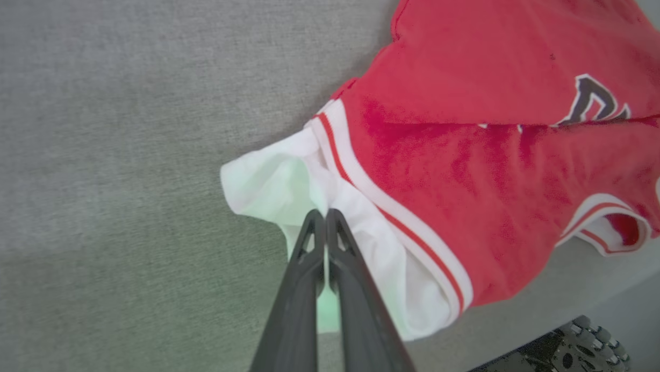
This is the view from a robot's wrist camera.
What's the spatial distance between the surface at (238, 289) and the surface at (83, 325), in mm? 74 millimetres
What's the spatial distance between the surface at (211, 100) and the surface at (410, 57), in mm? 121 millimetres
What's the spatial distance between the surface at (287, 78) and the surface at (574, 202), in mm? 212 millimetres
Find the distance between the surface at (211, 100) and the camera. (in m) 0.136 metres
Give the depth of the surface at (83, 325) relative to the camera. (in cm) 12.1 centimetres
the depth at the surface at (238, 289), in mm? 140 millimetres
